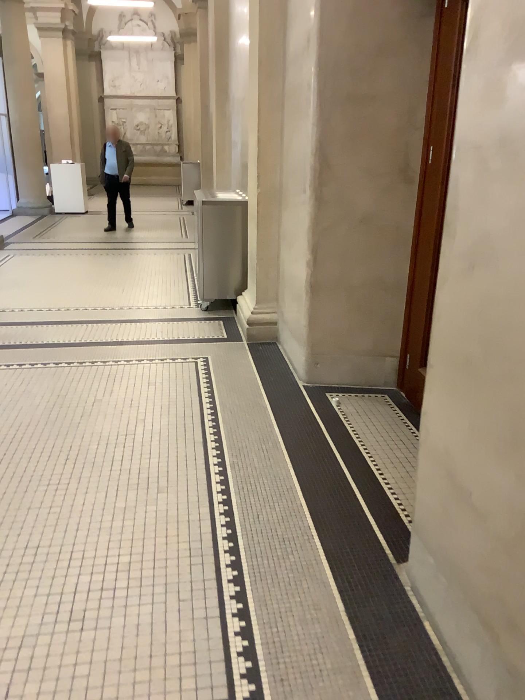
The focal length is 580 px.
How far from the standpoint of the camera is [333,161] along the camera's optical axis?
3.33 m

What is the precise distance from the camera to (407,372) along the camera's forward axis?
3568 millimetres

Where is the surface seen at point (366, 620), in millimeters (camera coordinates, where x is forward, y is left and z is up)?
(1923, -340, -902)

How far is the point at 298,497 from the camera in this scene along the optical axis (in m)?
2.60

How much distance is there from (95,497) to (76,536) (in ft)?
0.85

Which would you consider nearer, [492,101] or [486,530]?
[492,101]

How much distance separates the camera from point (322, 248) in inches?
137

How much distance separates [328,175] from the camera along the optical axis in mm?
3348

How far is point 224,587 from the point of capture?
2057 mm

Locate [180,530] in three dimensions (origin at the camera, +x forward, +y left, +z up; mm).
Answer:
(2352, 336, -738)

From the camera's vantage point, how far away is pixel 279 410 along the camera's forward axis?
3.43m

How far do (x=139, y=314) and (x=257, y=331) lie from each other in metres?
1.04

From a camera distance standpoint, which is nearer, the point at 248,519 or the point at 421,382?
the point at 248,519

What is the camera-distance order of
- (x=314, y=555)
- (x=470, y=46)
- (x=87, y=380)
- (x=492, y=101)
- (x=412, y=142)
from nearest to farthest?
(x=492, y=101) < (x=470, y=46) < (x=314, y=555) < (x=412, y=142) < (x=87, y=380)

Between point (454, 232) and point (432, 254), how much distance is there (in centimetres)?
151

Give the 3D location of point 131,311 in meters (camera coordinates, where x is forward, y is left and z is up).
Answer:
(4.97, 1.13, 0.31)

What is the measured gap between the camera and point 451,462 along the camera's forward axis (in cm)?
172

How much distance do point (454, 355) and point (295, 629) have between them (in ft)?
3.34

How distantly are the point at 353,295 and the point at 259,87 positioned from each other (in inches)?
73.1

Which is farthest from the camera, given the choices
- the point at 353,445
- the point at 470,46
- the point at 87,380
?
the point at 87,380

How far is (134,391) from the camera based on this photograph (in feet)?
11.9

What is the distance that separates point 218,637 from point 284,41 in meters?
3.61
